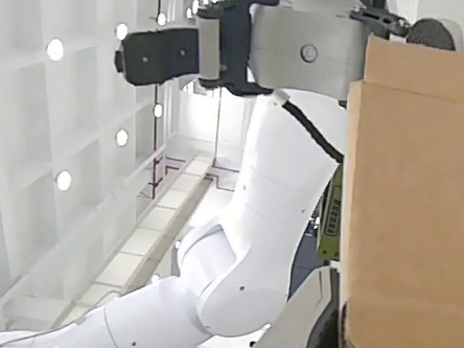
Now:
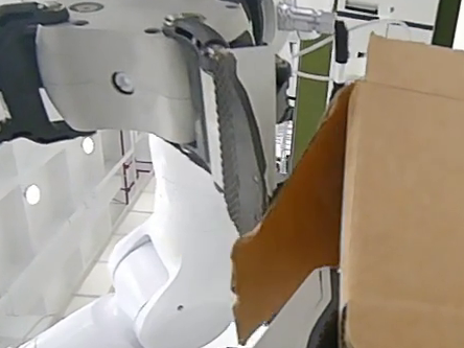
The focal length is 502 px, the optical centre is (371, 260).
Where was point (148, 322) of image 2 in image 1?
[211, 301]
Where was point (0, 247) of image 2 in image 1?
[27, 227]
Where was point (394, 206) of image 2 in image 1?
moved
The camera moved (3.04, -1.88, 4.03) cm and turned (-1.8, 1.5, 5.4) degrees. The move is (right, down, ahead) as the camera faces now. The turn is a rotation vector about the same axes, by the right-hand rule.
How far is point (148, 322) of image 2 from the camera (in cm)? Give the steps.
Match in image 1: (211, 301)
Lens distortion: small
Corrected for the turn = (211, 301) rotated by (1.8, -1.5, -5.4) degrees = (201, 301)
Shift in x = 201 - 148 = 53 px
Pixels from centre = 201 - 371 = -170 px
Depth = (focal length * move right - pixels from centre * move ahead) / shift = (502 * 3.04 - (-170) * 4.03) / 53 = (1526.08 - (-685.1)) / 53 = 2211.18 / 53 = 41.7 cm
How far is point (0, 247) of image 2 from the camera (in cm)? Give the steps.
Match in image 1: (27, 227)
Lens distortion: too large to triangulate
Depth by eye: about 477.9 cm
